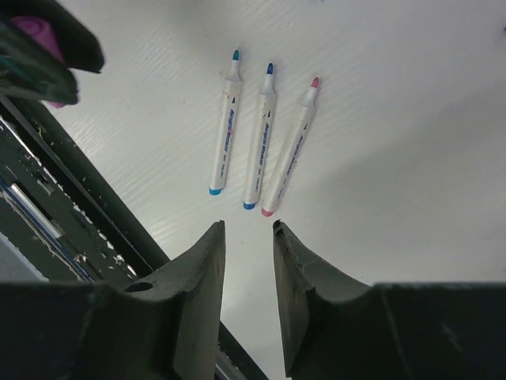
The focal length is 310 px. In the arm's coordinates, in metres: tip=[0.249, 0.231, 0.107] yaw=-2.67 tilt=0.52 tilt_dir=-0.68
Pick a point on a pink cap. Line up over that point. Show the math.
Pink cap: pixel (37, 28)
Where the gripper would land: (278, 164)
Error right in the picture: about -0.061 m
Error up in the picture: about 0.084 m
Picture right, in the arm's axes = (cos(yaw), sin(yaw)) = (cos(-2.67), sin(-2.67)) = (-0.891, -0.454)
Picture up, in the arm's axes = (-sin(yaw), cos(yaw)) = (0.454, -0.891)
Move = error right * picture right + error up * picture up = -0.061 * (-0.891, -0.454) + 0.084 * (0.454, -0.891) = (0.092, -0.047) m
Target = tip + move = (0.249, 0.231) + (0.092, -0.047) = (0.341, 0.184) m
Distance to move = sqrt(0.092^2 + (-0.047)^2) = 0.103 m
Lined up before moving (within 0.02 m)? 0.103 >= 0.02, so no
